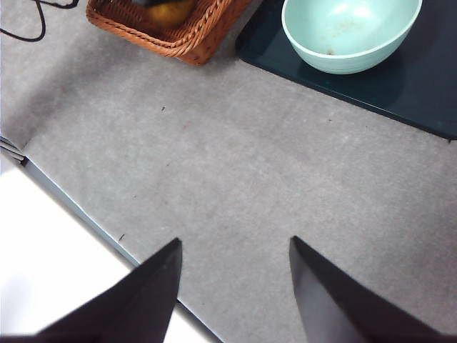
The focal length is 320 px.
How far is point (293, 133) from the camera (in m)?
0.33
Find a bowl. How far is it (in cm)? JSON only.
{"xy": [349, 31], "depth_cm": 34.5}
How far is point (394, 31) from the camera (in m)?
0.31
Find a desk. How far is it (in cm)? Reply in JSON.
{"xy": [235, 157], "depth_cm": 33.9}
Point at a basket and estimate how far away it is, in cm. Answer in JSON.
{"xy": [193, 38], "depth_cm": 33.4}
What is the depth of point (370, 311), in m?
0.07
